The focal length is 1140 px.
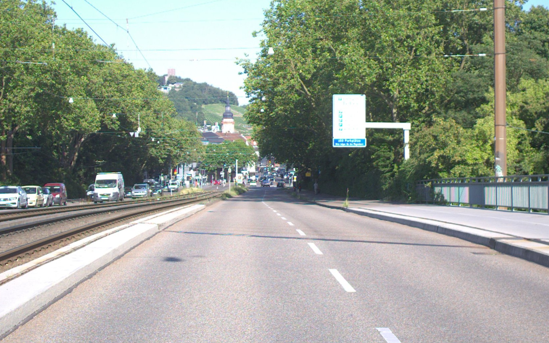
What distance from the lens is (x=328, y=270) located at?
16.1m

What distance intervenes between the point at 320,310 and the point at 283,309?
1.33 ft

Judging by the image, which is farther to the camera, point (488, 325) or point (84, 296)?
point (84, 296)

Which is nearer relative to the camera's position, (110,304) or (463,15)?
(110,304)

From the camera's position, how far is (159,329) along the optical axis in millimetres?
10210

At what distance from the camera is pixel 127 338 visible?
9571mm

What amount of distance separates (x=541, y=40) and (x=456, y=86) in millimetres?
8648

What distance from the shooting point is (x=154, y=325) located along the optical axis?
10398mm

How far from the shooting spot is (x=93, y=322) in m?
10.5

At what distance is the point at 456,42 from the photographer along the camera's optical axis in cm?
7147

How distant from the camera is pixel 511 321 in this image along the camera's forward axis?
36.0 feet

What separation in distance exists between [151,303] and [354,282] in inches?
134

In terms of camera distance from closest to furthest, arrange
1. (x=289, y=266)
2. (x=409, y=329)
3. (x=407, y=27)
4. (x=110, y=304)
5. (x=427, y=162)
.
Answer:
(x=409, y=329), (x=110, y=304), (x=289, y=266), (x=427, y=162), (x=407, y=27)

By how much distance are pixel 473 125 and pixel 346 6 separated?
42.0 feet

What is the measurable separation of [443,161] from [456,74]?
13.6 m

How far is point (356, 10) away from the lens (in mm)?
72400

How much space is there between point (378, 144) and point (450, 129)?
829 inches

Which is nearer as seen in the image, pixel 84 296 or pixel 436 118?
pixel 84 296

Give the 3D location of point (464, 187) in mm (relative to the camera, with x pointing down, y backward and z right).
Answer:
(691, -50227, 8319)

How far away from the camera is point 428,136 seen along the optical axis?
5989 cm

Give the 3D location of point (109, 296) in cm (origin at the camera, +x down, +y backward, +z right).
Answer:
(137, -1260, -182)

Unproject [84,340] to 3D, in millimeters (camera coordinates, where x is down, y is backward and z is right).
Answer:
(1390, -9489, -1577)

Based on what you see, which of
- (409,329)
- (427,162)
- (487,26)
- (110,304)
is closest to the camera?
(409,329)
